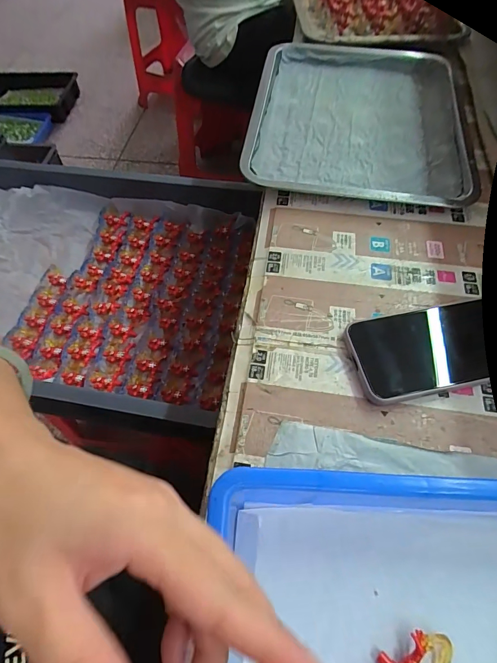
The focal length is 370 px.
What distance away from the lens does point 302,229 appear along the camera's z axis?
0.398 metres

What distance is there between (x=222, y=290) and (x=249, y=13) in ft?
2.607

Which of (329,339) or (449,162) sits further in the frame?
(449,162)

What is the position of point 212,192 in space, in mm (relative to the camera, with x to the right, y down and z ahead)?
(-63, -244, 655)

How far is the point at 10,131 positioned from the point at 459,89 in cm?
209.9

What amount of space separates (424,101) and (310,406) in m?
0.459

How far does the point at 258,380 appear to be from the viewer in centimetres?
31.2

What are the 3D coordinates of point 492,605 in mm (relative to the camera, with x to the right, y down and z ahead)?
(150, 168, 229)

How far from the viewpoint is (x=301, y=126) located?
1.573 ft

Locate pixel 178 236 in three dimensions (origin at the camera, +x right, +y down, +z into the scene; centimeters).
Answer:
(-13.1, -17.7, 69.5)

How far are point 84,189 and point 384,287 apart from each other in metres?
0.606

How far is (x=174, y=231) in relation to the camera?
695 millimetres

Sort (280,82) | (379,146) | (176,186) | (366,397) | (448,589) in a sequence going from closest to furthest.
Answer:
(448,589) < (366,397) < (379,146) < (280,82) < (176,186)

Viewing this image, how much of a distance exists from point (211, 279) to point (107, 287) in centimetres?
18.1

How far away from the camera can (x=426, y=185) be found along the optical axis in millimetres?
423

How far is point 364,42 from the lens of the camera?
21.08 inches

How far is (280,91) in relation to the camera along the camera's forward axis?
52.6 centimetres

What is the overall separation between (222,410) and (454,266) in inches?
10.48

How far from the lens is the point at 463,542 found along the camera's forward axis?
24.4 cm

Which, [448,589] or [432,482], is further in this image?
[448,589]

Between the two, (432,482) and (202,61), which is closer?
(432,482)

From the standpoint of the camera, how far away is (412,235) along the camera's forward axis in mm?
391

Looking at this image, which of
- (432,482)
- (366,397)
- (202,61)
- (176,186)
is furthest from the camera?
(202,61)
